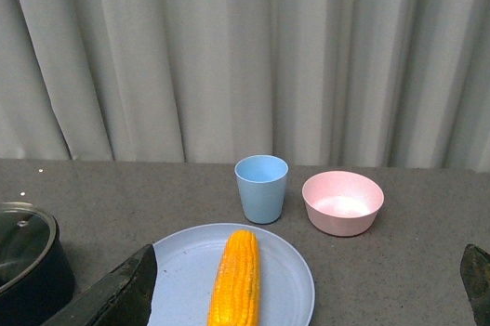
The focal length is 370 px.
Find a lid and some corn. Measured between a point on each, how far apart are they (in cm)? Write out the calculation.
Lid: at (15, 233), depth ~ 45.6 cm
Corn: at (236, 291), depth ~ 38.3 cm
Offset across the image ~ 28.6 cm
Depth offset = 45.6 - 38.3 = 7.3 cm
Straight-line distance = sqrt(offset across the image**2 + depth offset**2) = sqrt(28.6**2 + 7.3**2) = 29.5 cm
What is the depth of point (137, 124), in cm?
67.7
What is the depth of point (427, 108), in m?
0.656
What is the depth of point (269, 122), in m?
0.683
